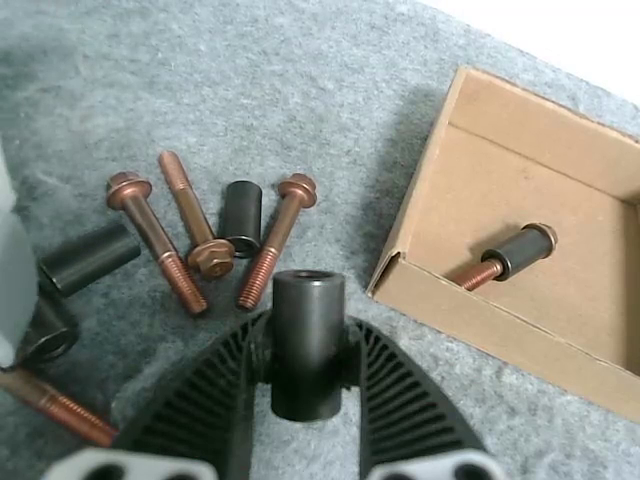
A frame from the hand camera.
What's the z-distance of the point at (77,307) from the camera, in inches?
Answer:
6.9
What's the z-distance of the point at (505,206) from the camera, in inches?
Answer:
10.3
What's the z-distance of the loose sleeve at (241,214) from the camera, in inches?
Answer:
7.9
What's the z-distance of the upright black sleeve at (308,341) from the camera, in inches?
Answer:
4.5
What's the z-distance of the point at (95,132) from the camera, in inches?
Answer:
8.8
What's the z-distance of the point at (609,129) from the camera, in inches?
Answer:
10.3
